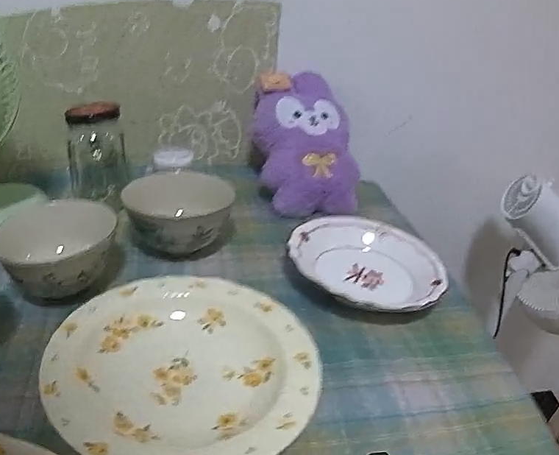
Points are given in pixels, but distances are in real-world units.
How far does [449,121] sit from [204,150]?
430mm

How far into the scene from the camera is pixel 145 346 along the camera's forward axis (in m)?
0.351

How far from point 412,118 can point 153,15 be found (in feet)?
1.441

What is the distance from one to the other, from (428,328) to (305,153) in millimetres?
277

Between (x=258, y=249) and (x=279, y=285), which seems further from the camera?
(x=258, y=249)

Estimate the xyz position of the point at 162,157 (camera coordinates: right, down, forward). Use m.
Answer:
(-0.146, -0.093, 0.572)

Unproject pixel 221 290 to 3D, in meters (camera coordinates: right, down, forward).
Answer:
(-0.051, 0.055, 0.394)

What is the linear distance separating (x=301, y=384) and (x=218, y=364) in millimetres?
77

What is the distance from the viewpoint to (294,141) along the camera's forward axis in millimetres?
601

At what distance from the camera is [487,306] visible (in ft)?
3.250

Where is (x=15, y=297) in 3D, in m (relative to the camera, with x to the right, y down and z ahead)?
(-0.268, 0.064, 0.404)

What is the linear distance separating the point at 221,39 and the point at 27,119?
318mm

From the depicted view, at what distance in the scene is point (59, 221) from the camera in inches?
17.22

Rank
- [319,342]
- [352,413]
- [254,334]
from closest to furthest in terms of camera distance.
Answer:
[352,413]
[254,334]
[319,342]

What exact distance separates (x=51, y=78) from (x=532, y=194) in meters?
0.761

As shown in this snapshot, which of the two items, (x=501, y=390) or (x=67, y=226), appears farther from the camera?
(x=67, y=226)

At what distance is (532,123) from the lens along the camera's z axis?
2.575 feet

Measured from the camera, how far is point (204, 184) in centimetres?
52.8

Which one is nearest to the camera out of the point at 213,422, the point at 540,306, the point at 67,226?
the point at 213,422

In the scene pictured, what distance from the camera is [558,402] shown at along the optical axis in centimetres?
122.6

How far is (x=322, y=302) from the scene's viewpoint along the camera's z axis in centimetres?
45.0

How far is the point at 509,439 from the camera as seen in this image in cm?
31.8

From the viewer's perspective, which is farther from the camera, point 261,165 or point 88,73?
point 261,165
